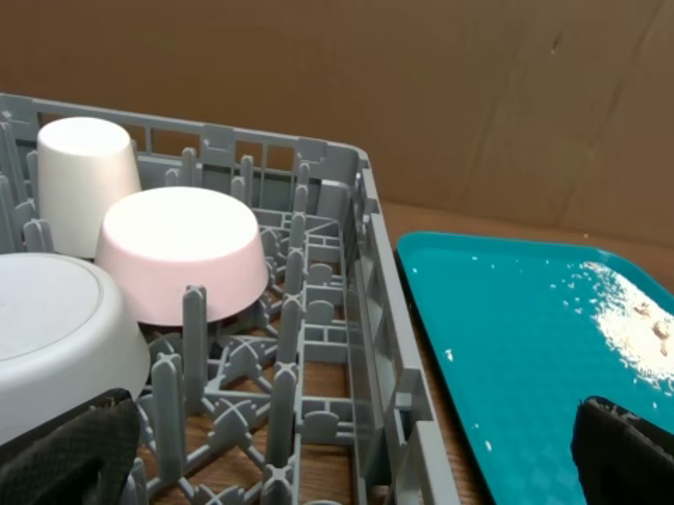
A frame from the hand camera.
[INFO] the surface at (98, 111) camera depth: 449 millimetres
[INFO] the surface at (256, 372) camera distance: 297 millimetres
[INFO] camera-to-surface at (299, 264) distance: 363 millimetres
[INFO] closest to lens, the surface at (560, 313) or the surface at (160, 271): the surface at (160, 271)
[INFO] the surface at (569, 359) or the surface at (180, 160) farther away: the surface at (180, 160)
